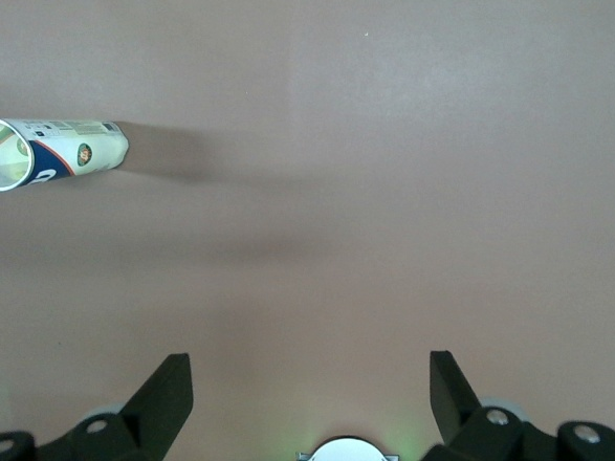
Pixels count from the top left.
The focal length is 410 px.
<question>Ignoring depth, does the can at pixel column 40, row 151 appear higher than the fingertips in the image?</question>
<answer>Yes.</answer>
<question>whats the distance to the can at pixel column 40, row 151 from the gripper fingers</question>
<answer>The fingertips are 0.43 m from the can at pixel column 40, row 151.</answer>
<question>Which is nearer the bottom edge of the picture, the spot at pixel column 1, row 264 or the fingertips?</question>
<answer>The fingertips are nearer the bottom of the picture than the spot at pixel column 1, row 264.</answer>
